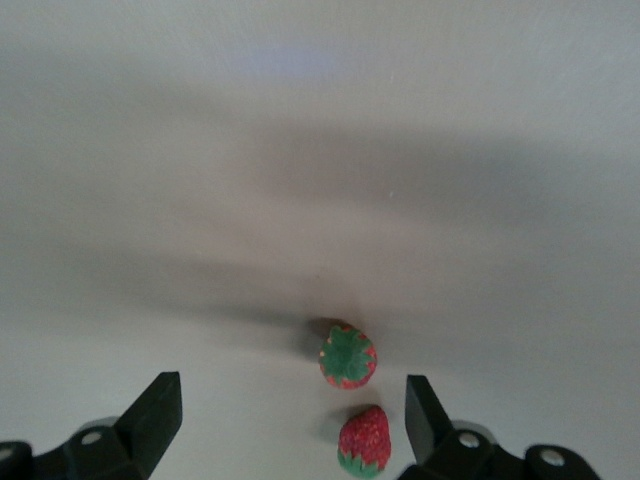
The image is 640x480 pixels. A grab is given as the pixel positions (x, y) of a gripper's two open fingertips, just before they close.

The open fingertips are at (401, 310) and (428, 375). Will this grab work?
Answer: No

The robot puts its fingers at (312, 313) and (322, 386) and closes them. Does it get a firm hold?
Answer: No

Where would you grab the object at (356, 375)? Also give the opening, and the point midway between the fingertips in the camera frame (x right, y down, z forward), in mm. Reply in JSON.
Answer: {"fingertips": [[301, 351], [395, 345]], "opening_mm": 53, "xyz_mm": [14, 60, 218]}

